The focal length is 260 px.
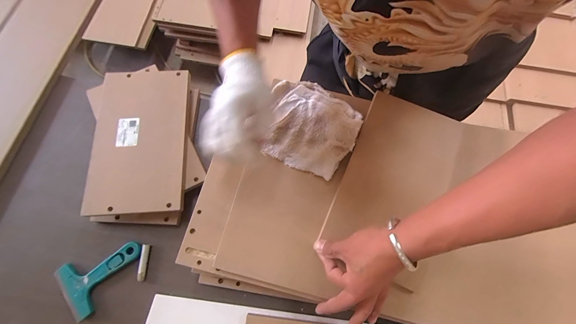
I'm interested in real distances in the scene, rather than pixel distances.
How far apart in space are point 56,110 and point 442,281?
2.714 ft

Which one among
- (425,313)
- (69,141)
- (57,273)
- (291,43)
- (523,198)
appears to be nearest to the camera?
(523,198)

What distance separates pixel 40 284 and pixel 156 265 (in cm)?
19.7

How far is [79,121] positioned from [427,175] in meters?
0.696

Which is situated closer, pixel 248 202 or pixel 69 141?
pixel 248 202

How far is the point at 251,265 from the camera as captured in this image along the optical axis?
0.397 meters

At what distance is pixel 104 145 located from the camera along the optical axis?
1.609ft

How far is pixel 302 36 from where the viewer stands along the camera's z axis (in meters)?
1.168

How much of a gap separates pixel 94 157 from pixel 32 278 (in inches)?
9.27

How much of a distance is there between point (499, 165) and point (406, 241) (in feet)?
0.399

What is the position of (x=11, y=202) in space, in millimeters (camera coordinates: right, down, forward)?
(-526, 77, 491)

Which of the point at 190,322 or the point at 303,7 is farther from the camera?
the point at 303,7

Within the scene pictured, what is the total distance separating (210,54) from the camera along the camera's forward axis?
4.095 feet

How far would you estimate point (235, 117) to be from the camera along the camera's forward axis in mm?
322

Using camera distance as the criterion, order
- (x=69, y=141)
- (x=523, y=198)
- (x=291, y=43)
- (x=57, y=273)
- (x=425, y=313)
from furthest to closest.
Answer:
(x=291, y=43) → (x=69, y=141) → (x=57, y=273) → (x=425, y=313) → (x=523, y=198)

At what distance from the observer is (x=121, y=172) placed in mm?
481

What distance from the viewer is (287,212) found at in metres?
0.428

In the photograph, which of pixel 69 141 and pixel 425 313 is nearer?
pixel 425 313

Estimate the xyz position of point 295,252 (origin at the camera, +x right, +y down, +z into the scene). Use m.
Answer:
(0.011, 0.144, 0.408)

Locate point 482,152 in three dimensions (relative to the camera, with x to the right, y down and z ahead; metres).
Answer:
(0.337, -0.016, 0.446)

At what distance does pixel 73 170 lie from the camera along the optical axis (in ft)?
1.740

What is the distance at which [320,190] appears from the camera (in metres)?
0.436

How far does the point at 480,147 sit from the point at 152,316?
0.635 metres
